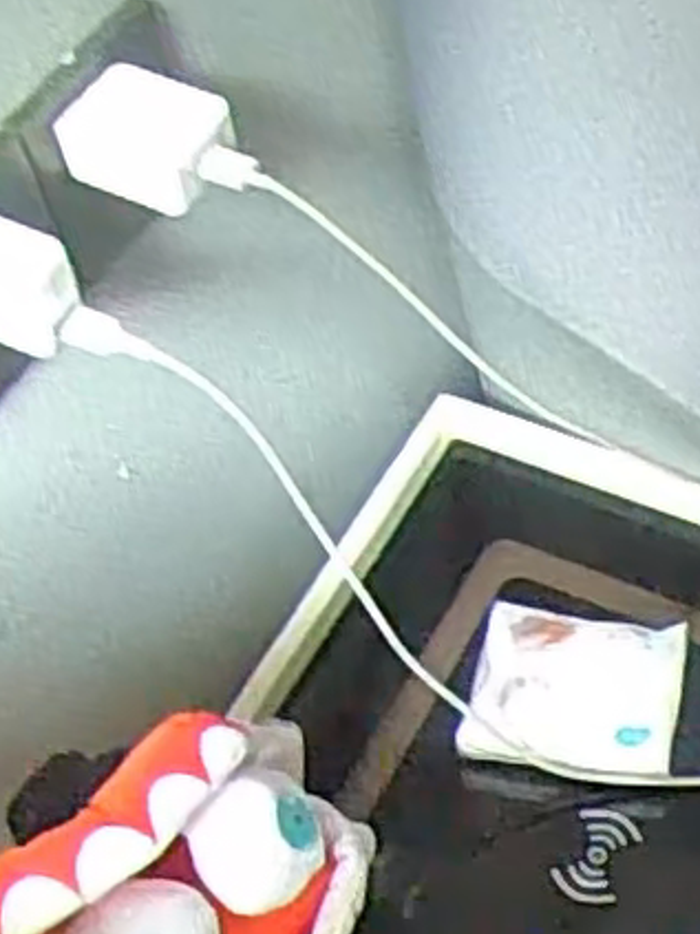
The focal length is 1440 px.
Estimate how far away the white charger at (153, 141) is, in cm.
54.4
